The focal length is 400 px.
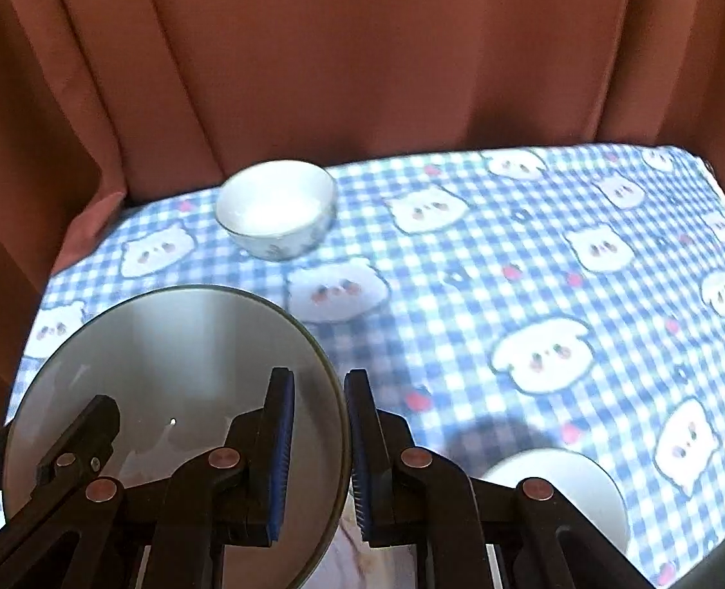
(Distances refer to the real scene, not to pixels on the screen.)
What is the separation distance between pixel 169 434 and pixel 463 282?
32.9 centimetres

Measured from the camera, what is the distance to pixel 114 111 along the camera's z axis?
0.350 m

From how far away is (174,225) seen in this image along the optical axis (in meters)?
0.464

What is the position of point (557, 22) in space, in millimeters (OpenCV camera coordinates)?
(274, -355, 391)

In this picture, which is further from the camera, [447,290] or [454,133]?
[454,133]

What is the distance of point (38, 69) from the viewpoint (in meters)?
0.319

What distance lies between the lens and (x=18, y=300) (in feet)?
1.515

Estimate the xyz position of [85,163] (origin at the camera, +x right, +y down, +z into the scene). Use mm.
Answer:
(-402, -193, 456)

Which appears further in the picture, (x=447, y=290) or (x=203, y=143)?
(x=203, y=143)

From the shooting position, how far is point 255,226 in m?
0.413

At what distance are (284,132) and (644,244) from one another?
1.661 feet

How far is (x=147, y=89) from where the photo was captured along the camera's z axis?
13.67 inches

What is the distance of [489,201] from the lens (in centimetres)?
48.4

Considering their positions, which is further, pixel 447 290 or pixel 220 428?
pixel 447 290

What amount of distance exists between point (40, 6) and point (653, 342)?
719 millimetres

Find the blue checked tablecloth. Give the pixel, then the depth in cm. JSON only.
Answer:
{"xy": [545, 291], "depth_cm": 39.4}

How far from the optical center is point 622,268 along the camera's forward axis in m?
0.414

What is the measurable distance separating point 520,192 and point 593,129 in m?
0.226

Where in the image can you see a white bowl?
(570, 485)
